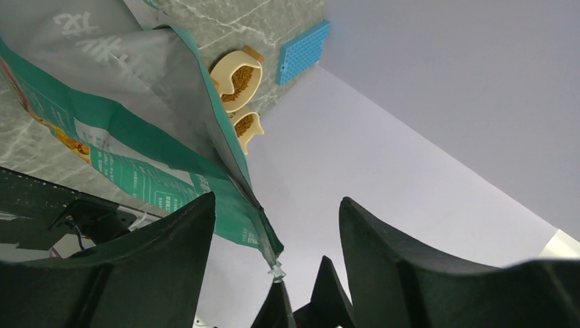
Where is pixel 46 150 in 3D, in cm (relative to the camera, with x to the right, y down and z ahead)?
(-35.1, -2.2, 42.1)

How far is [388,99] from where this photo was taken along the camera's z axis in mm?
922

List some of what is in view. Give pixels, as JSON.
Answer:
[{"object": "pet food", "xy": [239, 78]}]

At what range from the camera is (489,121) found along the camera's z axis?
72.3 centimetres

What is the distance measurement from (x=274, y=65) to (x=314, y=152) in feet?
0.957

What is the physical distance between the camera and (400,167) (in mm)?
907

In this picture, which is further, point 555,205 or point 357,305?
point 555,205

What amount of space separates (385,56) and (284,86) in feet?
1.005

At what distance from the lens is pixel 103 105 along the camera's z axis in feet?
0.584

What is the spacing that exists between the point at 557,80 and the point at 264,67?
607mm

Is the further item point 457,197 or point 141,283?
point 457,197

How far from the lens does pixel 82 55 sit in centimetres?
17.1

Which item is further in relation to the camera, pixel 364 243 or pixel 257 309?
pixel 257 309

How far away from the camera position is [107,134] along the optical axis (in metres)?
0.181

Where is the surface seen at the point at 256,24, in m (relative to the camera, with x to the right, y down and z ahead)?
(-0.069, -0.295, 0.615)

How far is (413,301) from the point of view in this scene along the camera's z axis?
0.200 feet

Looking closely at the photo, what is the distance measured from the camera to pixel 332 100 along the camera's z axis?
3.249 ft

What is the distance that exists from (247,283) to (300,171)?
0.356 metres
